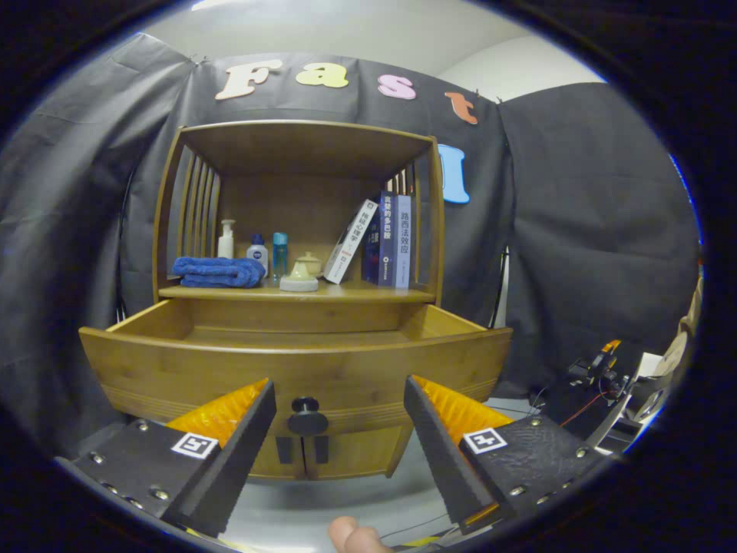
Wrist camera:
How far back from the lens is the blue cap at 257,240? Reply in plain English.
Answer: That's 65 cm.
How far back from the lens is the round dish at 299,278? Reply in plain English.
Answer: That's 45 cm.
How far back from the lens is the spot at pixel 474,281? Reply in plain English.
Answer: That's 106 cm.
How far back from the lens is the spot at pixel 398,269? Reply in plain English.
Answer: That's 60 cm.
